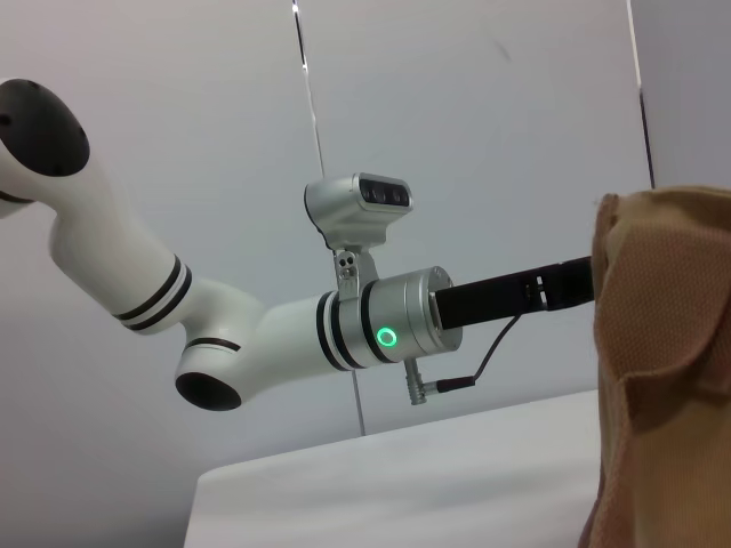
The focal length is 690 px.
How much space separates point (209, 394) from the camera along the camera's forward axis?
0.548 m

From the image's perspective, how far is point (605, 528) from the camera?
269 millimetres

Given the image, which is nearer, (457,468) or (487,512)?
(487,512)

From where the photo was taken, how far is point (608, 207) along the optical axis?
34.6 centimetres

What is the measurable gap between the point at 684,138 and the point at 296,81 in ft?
1.464

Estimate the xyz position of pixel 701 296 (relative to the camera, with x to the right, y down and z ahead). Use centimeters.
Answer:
(13.2, 0.8, 28.1)

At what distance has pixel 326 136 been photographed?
2.651ft

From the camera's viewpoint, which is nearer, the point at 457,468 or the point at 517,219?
the point at 457,468

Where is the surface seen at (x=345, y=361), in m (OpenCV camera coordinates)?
(-0.021, 0.064, 0.515)

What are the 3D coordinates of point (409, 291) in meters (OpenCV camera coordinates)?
(0.026, 0.011, 0.486)

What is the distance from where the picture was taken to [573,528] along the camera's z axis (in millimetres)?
568

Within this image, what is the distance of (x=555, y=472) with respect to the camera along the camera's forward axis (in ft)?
2.203

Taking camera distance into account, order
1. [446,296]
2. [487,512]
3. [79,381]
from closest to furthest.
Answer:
[446,296] < [487,512] < [79,381]

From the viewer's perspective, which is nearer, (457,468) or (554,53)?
(457,468)

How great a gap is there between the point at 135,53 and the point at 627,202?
24.76 inches

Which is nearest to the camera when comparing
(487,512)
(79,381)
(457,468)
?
(487,512)

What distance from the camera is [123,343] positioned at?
800 mm

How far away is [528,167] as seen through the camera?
838mm

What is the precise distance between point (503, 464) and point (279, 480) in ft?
0.799

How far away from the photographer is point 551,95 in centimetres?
83.5

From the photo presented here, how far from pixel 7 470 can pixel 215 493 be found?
0.820 feet

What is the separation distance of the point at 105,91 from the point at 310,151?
0.768ft

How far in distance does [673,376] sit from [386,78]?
0.603m
